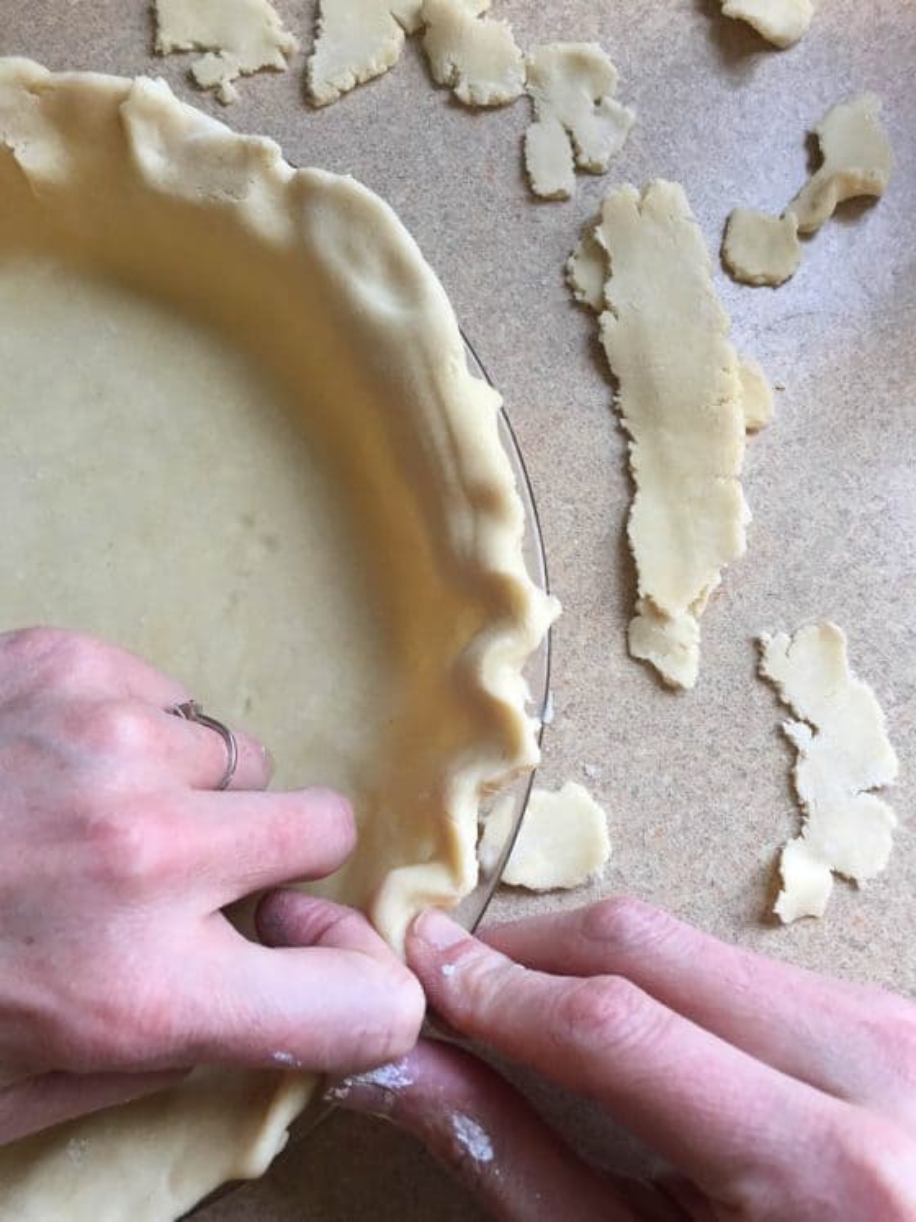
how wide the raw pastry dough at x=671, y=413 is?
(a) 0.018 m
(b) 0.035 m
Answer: b
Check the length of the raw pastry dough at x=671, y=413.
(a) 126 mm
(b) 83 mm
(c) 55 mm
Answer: a
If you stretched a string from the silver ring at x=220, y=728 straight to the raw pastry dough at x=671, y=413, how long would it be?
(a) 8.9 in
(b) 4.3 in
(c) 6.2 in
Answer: c
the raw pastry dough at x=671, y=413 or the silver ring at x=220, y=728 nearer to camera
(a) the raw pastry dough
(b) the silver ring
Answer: b
